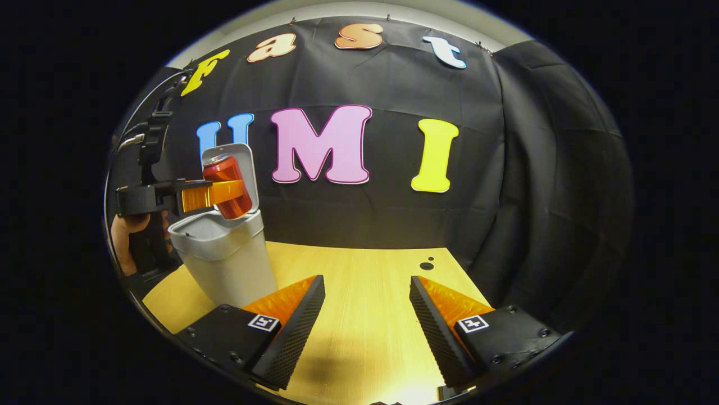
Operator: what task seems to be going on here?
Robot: throwing away a drink can
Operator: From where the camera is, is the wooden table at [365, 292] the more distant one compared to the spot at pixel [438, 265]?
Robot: Nope.
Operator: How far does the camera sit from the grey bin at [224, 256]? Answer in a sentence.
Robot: It's about 9.7 inches away.
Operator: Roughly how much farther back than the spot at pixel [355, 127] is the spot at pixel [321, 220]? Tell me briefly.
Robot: 5.8 inches farther.
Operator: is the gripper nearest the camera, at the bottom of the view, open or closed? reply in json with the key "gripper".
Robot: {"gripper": "open"}
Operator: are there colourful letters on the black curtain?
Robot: yes, there are
